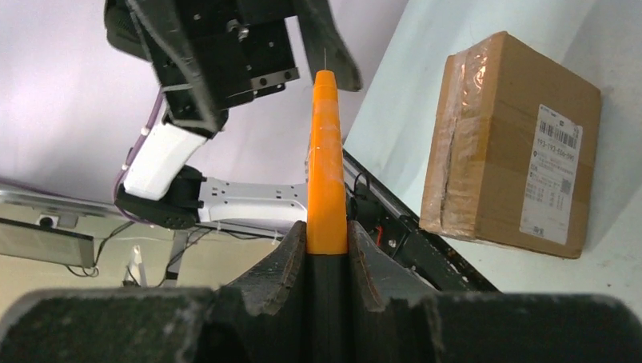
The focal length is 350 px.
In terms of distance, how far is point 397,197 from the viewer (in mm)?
656

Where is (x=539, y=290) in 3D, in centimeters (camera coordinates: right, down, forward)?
(25.9, 12.9, 39.7)

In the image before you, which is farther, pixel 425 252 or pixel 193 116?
pixel 425 252

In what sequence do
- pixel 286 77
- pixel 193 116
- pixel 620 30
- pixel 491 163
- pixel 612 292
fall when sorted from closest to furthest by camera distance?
pixel 193 116 < pixel 286 77 < pixel 491 163 < pixel 612 292 < pixel 620 30

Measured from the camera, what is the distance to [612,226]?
0.348 m

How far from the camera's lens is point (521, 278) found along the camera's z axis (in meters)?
0.418

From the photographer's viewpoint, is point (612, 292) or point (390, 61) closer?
point (612, 292)

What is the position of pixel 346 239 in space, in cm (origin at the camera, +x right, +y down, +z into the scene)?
(0.9, 2.1, 12.3)

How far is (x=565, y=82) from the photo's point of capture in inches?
13.87

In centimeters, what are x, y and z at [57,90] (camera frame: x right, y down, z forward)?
(-50.6, -17.5, 66.9)

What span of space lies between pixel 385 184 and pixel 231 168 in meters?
0.404

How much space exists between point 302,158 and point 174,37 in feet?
2.403

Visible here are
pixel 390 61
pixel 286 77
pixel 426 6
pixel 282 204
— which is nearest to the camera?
pixel 286 77

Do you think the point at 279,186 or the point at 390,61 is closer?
the point at 279,186

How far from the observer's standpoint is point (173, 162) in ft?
1.461

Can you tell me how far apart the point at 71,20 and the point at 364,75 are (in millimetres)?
620

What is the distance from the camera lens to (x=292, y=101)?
84.7 centimetres

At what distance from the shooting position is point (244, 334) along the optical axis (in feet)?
0.144

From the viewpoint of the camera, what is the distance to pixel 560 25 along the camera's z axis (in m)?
0.446

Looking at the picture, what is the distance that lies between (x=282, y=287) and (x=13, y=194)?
88.3cm

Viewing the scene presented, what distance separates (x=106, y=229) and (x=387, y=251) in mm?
655

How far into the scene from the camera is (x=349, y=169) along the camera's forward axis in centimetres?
82.3

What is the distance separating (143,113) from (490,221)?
0.706m
